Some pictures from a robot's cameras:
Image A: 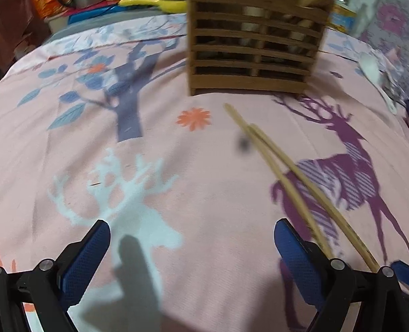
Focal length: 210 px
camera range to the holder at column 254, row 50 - 0.177m
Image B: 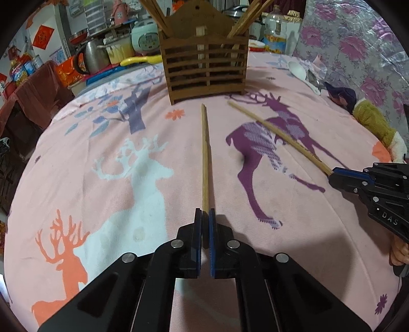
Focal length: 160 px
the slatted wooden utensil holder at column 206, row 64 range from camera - 0.211m
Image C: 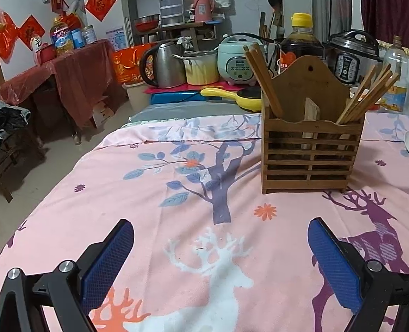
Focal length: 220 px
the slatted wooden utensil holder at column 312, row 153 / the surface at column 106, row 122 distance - 1.996m
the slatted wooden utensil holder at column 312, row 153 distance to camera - 0.273m
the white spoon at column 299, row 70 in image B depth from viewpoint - 0.359m
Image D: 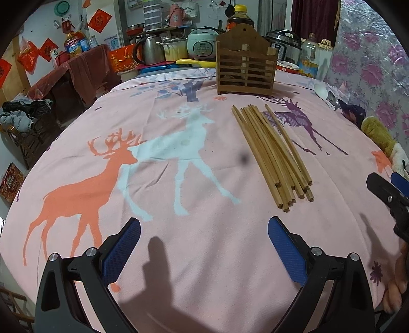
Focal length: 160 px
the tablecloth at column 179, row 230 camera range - 0.128m
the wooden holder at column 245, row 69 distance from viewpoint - 0.301m
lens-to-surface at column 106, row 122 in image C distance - 1.899m
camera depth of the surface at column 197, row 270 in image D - 0.105m
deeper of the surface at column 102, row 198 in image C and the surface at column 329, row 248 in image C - the surface at column 102, row 198 in image C
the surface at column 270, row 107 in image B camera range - 0.233m
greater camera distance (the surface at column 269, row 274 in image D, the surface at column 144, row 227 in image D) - the surface at column 144, row 227 in image D
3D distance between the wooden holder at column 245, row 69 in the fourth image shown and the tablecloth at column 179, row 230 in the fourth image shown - 0.361m
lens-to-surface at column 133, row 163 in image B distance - 0.168m
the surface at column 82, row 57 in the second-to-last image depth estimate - 1.383m
